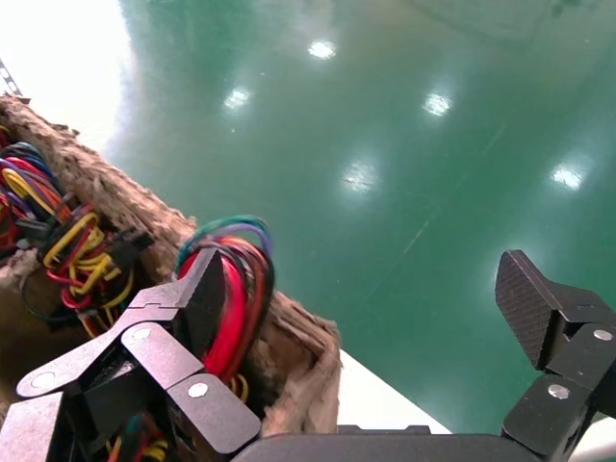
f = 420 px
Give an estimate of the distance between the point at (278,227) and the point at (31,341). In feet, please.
3.8
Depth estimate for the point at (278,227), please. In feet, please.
4.6
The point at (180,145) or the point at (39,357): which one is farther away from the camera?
point at (180,145)
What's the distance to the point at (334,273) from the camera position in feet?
4.3
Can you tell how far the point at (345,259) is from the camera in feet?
4.4
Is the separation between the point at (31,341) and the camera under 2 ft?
yes
